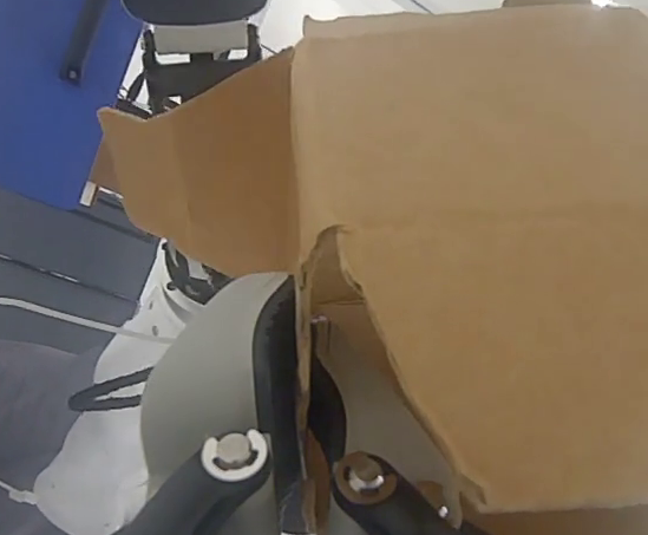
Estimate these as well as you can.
How far does the spot at (538, 484) lie from the point of view of this shot? A rough figure will do.
0.07m
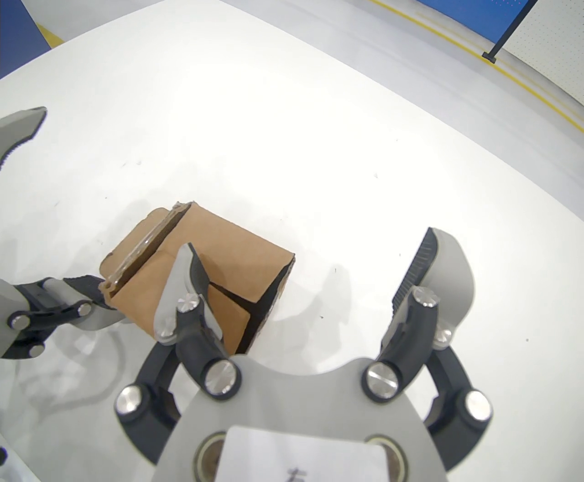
How far does the spot at (541, 349) lie from the point of view of this shot? A rough figure will do.
0.22m
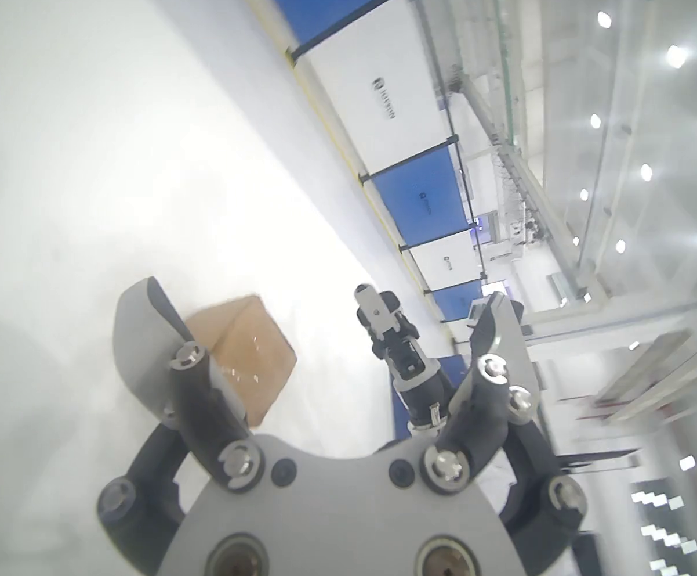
How far does the spot at (628, 437) lie from the point of view of this shot? A rough figure will do.
5.38m
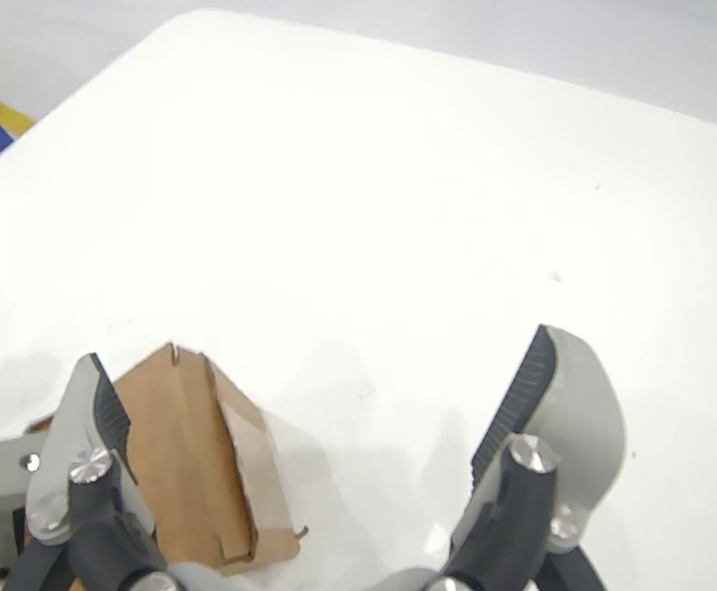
How far does the spot at (582, 266) lie from the point of view of this shot? A rough figure will do.
0.27m
